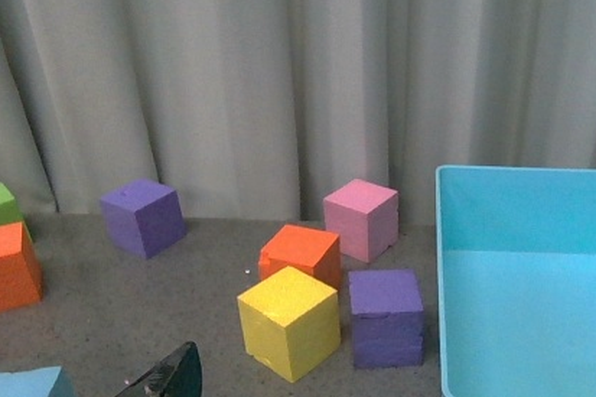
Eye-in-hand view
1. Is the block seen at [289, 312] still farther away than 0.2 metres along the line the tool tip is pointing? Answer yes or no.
Yes.
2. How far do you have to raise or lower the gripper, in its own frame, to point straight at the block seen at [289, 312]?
Down 0.212 metres.
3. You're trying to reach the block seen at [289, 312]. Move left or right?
Left.
